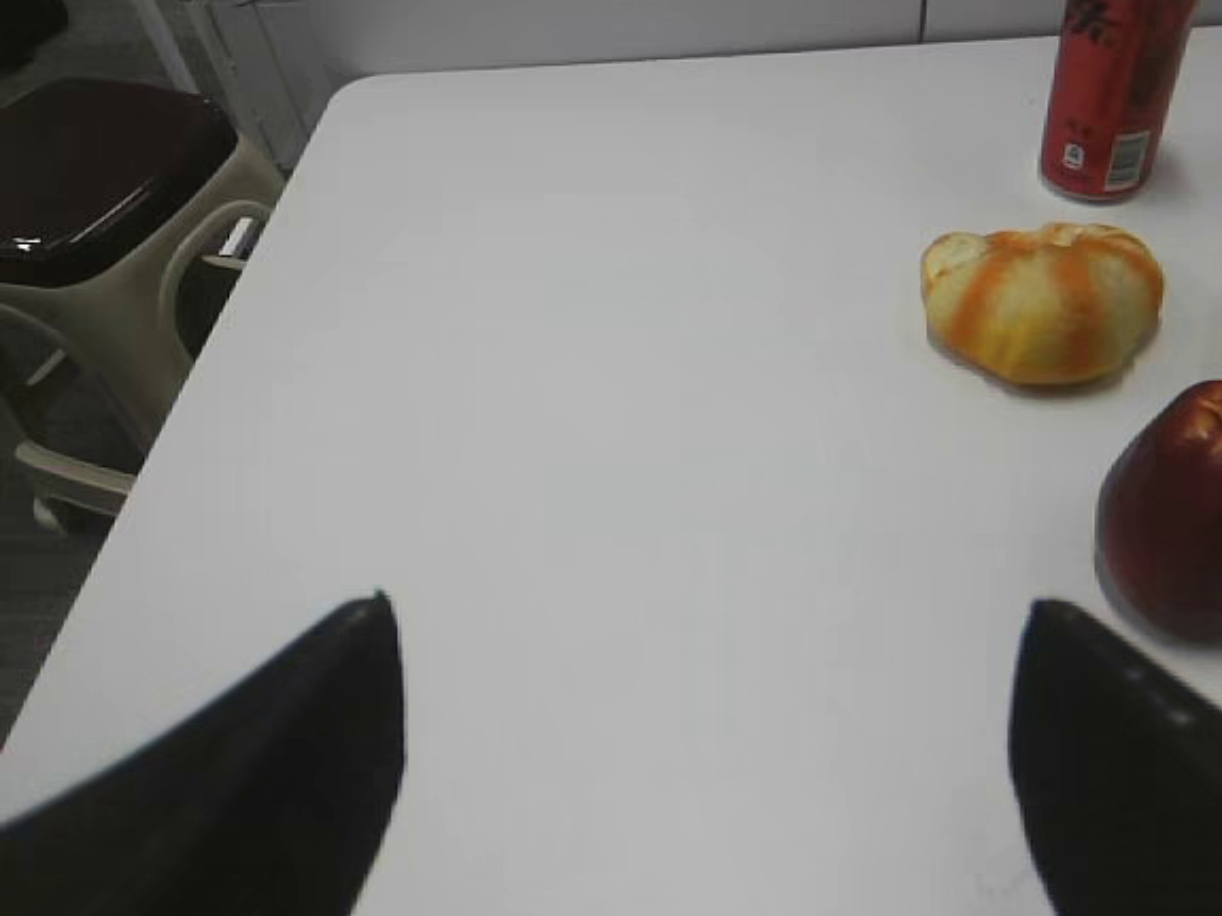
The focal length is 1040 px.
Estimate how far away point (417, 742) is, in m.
0.365
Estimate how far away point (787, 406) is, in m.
0.454
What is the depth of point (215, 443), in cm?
47.1
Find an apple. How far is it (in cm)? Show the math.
Position in the image: (1208, 511)
Edge pixels: (1209, 381), (1209, 645)
Span in the image = 645 − 381 = 264 px
Real span ≈ 9.1 cm
Depth = focal length × real span ÷ span in the image = 1040 × 9.1 ÷ 264 = 35.8 cm
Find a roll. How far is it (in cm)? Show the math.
Position in the image: (1046, 302)
Edge pixels: (924, 318), (1163, 298)
Span in the image = √((1163 − 924)² + (318 − 298)²) = 240 px
Real span ≈ 9.8 cm
Depth = focal length × real span ÷ span in the image = 1040 × 9.8 ÷ 240 = 42.5 cm
